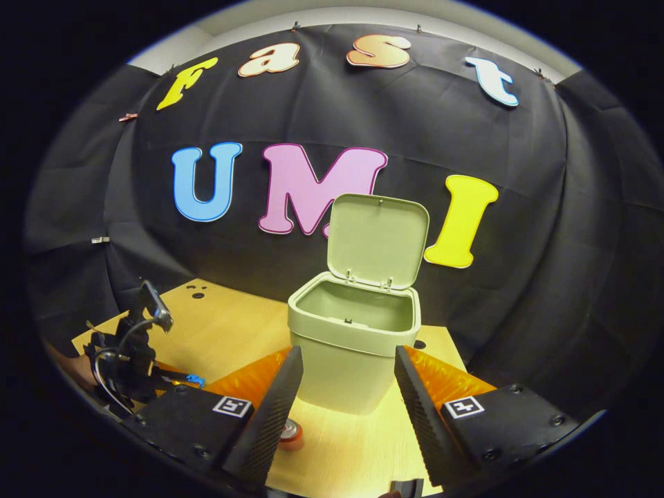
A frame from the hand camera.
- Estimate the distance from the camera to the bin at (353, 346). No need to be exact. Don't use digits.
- Twenty-five centimetres
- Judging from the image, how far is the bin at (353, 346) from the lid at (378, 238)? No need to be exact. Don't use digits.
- Twenty-four centimetres
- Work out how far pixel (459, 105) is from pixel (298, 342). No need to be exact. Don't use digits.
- Seventy-three centimetres
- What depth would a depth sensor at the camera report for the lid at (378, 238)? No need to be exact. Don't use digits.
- Forty-one centimetres
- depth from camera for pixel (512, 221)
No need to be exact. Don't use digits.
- Forty-seven centimetres
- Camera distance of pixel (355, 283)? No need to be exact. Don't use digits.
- Forty-four centimetres
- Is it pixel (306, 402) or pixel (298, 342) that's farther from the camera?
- Pixel (306, 402)
